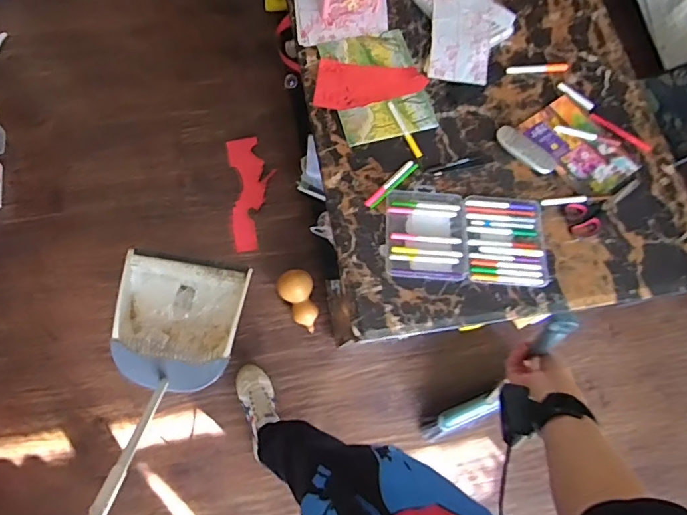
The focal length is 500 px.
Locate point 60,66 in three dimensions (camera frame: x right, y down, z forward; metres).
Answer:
(-0.994, -0.669, 1.586)

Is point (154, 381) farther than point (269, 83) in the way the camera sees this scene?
No

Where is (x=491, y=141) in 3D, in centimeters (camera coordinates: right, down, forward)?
(32.8, -26.7, 115.8)

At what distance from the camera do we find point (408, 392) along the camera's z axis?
1.442 m

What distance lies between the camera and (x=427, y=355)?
4.762 ft

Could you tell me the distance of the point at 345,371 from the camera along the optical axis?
4.662 ft

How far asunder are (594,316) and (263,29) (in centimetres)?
135.9

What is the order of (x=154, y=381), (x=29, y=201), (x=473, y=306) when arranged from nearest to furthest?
(x=154, y=381), (x=473, y=306), (x=29, y=201)

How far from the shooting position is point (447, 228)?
3.603 feet

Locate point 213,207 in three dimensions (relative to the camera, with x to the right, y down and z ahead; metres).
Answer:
(-0.411, -0.158, 1.511)

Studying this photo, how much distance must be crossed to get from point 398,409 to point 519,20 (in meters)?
1.058

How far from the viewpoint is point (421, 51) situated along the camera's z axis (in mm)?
1204

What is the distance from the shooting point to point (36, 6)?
1.605 meters

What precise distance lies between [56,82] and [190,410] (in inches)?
46.92

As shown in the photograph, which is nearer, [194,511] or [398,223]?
[398,223]

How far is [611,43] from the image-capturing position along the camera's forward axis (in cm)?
127.4

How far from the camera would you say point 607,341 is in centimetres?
154.1

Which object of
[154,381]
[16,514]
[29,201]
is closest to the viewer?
[154,381]

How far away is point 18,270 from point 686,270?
5.361ft

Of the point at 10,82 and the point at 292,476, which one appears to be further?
the point at 10,82

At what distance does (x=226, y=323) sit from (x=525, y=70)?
2.999 feet

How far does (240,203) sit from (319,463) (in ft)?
2.843

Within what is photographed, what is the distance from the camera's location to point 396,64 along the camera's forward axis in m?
1.186
